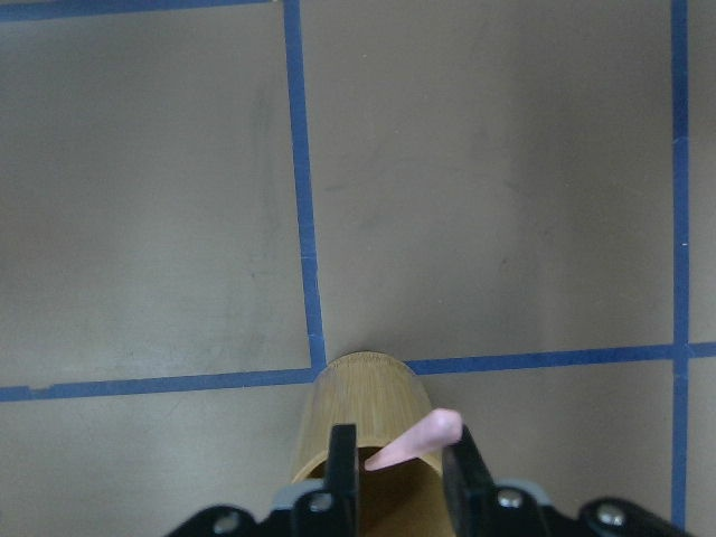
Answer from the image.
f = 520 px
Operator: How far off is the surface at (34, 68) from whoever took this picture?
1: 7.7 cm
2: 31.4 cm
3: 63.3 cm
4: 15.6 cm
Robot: 2: 31.4 cm
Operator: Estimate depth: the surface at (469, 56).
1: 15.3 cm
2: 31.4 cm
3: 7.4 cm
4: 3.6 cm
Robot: 2: 31.4 cm
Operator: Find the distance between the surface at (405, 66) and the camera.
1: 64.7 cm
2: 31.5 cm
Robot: 2: 31.5 cm
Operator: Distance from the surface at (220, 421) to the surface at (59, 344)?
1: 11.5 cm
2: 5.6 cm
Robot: 1: 11.5 cm
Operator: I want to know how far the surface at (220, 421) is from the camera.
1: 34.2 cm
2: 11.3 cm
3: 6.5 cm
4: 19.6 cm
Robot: 1: 34.2 cm
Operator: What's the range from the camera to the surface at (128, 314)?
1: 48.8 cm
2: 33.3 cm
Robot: 2: 33.3 cm
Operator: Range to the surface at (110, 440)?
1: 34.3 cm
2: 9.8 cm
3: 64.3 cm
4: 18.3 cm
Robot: 1: 34.3 cm
